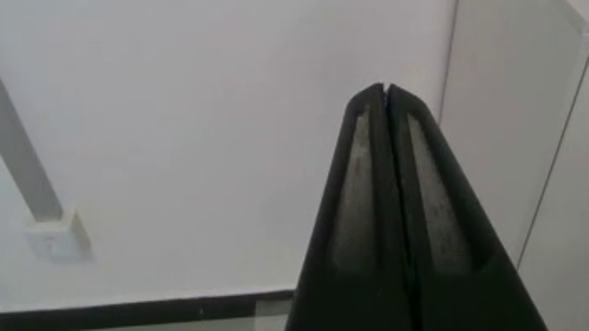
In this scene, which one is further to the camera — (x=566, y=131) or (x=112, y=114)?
(x=112, y=114)

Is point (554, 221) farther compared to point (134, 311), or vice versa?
point (134, 311)

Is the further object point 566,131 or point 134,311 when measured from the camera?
point 134,311

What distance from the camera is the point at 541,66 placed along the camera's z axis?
1.204 feet

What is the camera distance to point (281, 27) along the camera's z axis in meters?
0.573

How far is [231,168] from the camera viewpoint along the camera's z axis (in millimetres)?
714

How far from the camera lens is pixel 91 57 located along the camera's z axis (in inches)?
23.29

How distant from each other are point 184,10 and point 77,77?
5.79 inches

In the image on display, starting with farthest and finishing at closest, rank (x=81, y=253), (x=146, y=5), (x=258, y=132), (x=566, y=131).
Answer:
(x=81, y=253) > (x=258, y=132) > (x=146, y=5) > (x=566, y=131)

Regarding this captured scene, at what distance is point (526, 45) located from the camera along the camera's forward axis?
390 mm

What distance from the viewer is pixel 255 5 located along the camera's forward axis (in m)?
0.553

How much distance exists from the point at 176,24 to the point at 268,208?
0.993 feet

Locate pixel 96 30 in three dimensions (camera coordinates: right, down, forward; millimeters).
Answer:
(-201, -139, 569)

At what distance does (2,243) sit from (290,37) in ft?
1.701

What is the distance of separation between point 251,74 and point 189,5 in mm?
103

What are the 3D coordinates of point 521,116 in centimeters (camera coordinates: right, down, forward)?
(17.7, -3.8, 41.1)

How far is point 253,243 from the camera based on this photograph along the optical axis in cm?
82.5

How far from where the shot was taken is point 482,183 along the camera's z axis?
520 mm

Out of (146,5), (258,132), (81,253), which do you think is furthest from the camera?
(81,253)

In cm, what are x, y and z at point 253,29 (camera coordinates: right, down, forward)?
(-4.2, -14.4, 57.2)

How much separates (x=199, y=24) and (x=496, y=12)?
29.6 cm

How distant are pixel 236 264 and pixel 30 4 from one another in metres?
0.472

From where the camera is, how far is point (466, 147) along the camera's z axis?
56.6cm
